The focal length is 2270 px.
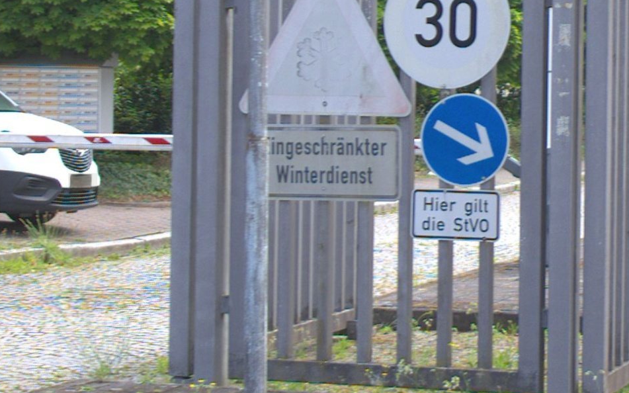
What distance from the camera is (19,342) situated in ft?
44.2

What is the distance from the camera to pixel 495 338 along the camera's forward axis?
13151mm

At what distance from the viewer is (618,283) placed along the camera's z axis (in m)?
9.96

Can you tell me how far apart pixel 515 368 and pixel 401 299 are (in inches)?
187

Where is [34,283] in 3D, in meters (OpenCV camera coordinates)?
(-2.26, 0.70, 18.41)

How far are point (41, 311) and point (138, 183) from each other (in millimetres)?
12795

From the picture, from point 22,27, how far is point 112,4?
1176mm

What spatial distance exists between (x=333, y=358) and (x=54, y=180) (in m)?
10.3

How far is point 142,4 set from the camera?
26.4 m

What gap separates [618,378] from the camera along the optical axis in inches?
392

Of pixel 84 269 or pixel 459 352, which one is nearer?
pixel 459 352

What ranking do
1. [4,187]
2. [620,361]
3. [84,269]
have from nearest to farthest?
1. [620,361]
2. [84,269]
3. [4,187]

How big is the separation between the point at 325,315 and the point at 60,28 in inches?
579

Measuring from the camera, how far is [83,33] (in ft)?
87.5

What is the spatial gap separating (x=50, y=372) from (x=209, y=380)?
1328 millimetres

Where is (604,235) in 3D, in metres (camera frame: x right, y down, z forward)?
(1.28, 0.17, 9.98)

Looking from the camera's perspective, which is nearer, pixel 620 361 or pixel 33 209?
pixel 620 361

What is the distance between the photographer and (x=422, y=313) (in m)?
13.6

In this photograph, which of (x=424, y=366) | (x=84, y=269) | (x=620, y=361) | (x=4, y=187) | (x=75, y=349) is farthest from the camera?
(x=4, y=187)

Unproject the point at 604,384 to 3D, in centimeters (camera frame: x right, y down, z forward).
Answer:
(128, 82, 999)

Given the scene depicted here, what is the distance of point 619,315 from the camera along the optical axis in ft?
32.8

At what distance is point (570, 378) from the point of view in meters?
10.0
